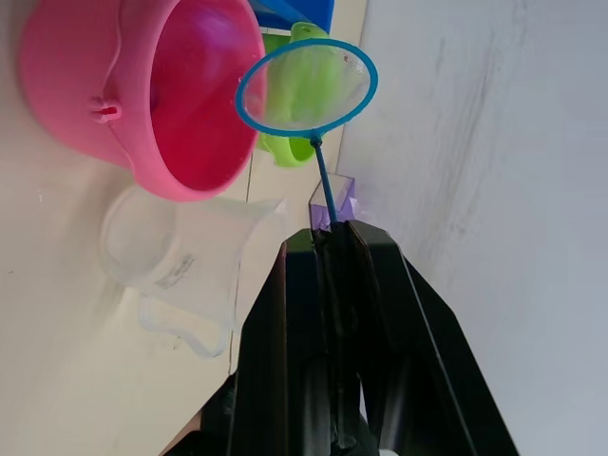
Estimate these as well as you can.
The z-distance from the camera to the point at <404, 220> is 828mm.
From the look of it, the point at <450, 207> is 788mm from the camera.
The point at <454, 165> sits deeper in the scene than the point at <221, 35>, by 556mm.
The distance between the camera and the point at <496, 94> comes out to 709mm.
From the viewpoint of this photo, the point at <213, 44> is 217mm away.
